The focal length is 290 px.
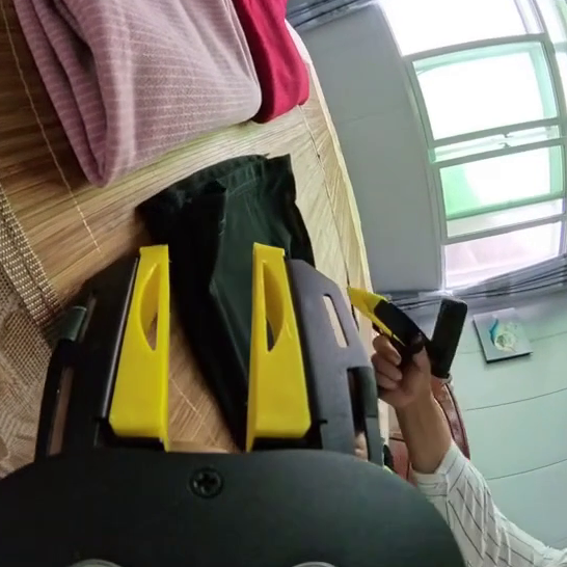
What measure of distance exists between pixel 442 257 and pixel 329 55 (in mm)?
2699

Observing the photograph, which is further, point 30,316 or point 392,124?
point 392,124

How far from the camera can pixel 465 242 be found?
3.47 meters

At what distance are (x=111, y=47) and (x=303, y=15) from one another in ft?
11.02

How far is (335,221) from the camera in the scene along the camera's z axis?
1270mm

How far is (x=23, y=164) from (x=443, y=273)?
13.885ft

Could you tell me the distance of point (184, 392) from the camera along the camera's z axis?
0.956 ft

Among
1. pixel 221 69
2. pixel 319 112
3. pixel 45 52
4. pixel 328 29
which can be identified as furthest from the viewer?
pixel 328 29

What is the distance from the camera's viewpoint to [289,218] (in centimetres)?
55.4

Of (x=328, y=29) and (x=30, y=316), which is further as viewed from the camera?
(x=328, y=29)

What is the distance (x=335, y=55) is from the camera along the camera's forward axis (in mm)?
2592

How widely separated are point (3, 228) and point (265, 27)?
64.7 centimetres

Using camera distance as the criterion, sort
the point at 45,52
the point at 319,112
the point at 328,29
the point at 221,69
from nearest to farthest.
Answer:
1. the point at 45,52
2. the point at 221,69
3. the point at 319,112
4. the point at 328,29

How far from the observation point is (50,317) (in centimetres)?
15.1

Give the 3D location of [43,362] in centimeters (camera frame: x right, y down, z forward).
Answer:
(-16.8, 6.3, 15.9)

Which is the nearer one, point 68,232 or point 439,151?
point 68,232

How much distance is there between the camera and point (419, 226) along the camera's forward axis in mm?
3412

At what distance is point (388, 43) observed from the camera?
242.3cm

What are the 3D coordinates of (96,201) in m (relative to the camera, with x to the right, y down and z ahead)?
(-0.146, -0.064, 0.193)

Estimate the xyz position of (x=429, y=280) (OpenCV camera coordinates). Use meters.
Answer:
(1.954, -0.004, 3.770)

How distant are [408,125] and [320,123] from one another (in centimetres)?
202.3

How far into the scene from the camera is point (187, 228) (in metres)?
0.25

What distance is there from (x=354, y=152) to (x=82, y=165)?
3.37 m
